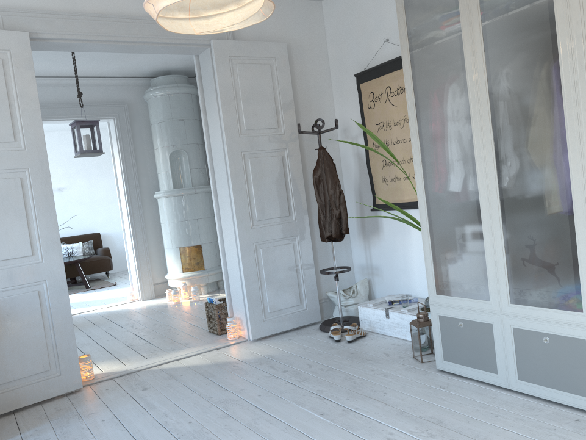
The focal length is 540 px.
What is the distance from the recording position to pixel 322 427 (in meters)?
2.57

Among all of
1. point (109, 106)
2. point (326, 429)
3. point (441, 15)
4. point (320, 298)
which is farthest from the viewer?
point (109, 106)

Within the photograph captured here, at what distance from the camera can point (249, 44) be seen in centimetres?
427

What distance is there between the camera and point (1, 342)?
3.25 m

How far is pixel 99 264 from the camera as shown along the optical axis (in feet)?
31.2

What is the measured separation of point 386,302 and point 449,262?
5.48 feet

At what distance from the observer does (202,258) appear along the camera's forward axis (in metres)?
6.66

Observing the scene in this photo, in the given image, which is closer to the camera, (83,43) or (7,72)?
(7,72)

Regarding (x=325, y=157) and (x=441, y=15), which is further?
(x=441, y=15)

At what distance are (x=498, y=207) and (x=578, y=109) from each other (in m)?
0.58

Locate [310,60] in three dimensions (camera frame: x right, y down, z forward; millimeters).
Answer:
(152, -1371, 4676)

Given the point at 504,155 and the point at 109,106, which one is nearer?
the point at 504,155

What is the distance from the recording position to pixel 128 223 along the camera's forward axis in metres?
6.81

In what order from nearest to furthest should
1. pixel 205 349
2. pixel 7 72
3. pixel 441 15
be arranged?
pixel 7 72, pixel 205 349, pixel 441 15

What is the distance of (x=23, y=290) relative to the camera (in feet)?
11.0

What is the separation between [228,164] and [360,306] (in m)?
1.49

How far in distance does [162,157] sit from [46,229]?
131 inches

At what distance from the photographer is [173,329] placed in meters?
5.01

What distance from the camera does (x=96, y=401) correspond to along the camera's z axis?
3.32m

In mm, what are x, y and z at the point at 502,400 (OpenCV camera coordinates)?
(1013, 874, 2619)

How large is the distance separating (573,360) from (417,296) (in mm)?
1848

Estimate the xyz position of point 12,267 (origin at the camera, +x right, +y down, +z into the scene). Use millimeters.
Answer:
(-1729, 293, 3314)

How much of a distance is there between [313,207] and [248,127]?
905 millimetres
